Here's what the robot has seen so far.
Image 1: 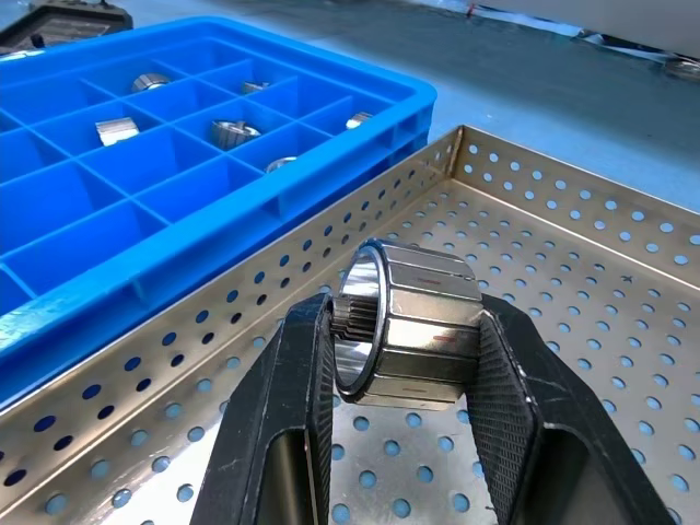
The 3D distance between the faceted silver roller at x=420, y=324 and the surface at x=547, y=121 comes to 35 cm.
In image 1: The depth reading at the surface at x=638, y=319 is 21 cm.
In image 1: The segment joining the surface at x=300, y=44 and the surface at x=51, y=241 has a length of 22 cm.
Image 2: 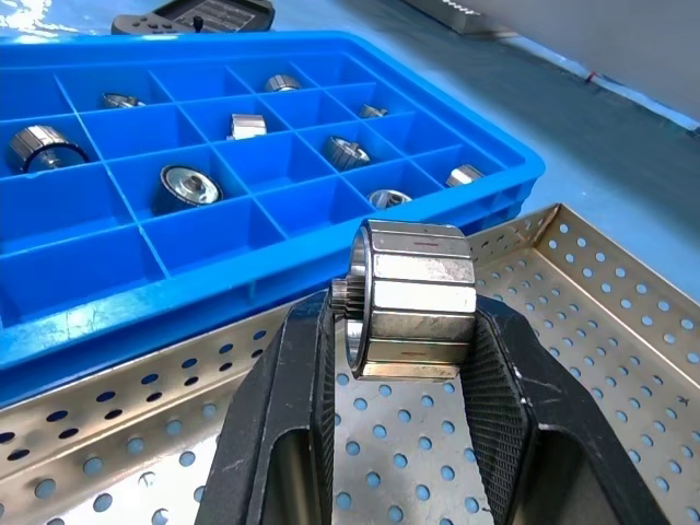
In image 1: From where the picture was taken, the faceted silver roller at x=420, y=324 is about 8 cm away.
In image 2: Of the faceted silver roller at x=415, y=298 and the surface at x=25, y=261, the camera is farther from the surface at x=25, y=261.
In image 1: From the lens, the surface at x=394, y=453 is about 16 cm away.
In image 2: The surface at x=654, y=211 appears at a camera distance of 37 cm.
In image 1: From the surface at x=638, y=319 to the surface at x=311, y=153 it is 18 cm.
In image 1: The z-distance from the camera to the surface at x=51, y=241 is 18 cm.
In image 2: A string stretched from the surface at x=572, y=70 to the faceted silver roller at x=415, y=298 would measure 72 cm.
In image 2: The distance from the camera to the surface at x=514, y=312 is 8 cm.
